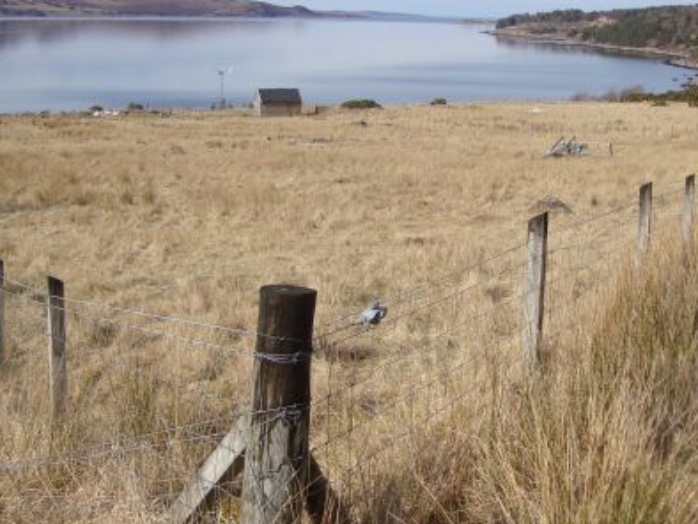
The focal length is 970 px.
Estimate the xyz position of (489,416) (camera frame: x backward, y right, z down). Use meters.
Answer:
(-4.51, 0.65, 0.71)

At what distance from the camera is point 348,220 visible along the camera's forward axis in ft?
67.2

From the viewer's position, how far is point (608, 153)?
37.7 m

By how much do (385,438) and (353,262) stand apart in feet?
34.1

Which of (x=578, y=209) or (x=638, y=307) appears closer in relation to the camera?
(x=638, y=307)

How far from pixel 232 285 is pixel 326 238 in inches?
196

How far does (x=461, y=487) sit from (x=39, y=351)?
6.34m

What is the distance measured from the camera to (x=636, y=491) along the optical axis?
329cm

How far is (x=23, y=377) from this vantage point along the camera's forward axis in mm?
7201

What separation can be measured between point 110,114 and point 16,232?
47547 millimetres

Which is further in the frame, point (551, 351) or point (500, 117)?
point (500, 117)

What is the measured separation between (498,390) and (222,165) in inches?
1165

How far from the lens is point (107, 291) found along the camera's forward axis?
13.3 meters

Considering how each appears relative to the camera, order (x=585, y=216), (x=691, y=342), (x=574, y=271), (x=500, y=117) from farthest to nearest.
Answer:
(x=500, y=117), (x=585, y=216), (x=574, y=271), (x=691, y=342)

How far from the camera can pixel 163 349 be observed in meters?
9.35

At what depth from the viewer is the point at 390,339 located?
32.2 feet

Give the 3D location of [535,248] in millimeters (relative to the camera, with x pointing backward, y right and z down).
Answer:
(-5592, 1082, -77)

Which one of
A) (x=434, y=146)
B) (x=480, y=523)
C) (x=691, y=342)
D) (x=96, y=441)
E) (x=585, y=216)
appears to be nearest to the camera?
(x=480, y=523)

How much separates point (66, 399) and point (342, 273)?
846 cm

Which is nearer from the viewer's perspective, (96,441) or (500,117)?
(96,441)

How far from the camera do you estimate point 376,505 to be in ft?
13.0

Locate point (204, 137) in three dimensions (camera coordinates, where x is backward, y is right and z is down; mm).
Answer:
(-47469, -7042, -6112)

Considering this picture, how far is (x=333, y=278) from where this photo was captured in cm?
1347
